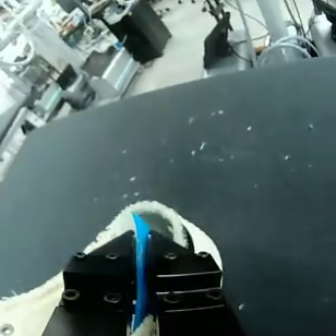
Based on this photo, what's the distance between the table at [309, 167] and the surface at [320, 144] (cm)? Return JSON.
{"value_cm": 2.1}

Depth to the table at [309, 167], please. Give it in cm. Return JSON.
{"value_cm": 14.2}

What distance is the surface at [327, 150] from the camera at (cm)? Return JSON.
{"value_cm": 13.8}

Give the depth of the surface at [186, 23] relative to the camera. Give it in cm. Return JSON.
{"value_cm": 219.3}

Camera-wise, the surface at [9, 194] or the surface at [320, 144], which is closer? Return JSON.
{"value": "surface at [320, 144]"}

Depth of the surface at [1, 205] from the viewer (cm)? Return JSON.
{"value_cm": 41.2}

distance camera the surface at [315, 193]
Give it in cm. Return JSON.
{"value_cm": 13.1}

